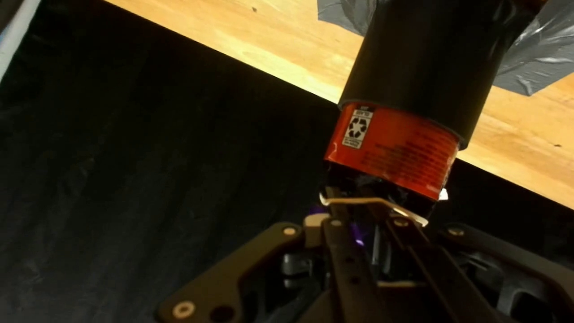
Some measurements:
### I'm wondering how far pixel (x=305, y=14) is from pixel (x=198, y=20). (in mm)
It comes to 161 mm.

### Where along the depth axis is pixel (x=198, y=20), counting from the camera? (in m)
I'd say 0.368 m.

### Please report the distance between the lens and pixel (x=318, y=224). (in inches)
About 5.0 in from the camera.

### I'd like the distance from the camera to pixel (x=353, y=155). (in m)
Maybe 0.168 m.

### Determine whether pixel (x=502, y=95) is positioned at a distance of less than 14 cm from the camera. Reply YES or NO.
NO

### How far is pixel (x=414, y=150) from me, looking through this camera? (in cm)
I'd estimate 16.1 cm.

